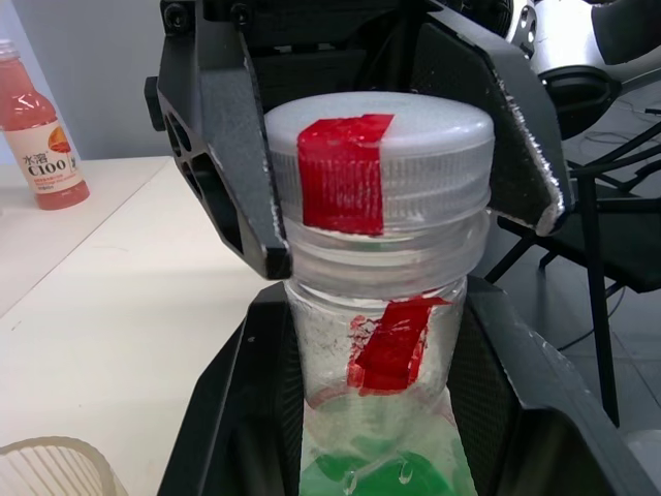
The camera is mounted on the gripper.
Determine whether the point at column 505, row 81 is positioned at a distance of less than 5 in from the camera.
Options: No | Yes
Yes
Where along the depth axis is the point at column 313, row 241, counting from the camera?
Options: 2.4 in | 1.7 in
2.4 in
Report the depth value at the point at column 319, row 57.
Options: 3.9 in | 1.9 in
3.9 in
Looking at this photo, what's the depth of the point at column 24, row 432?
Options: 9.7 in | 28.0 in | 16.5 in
9.7 in
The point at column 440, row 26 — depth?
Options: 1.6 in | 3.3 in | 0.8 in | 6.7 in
3.3 in
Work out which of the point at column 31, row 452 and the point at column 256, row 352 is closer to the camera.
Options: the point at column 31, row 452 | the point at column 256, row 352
the point at column 256, row 352
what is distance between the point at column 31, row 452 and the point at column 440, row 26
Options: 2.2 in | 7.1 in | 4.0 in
7.1 in
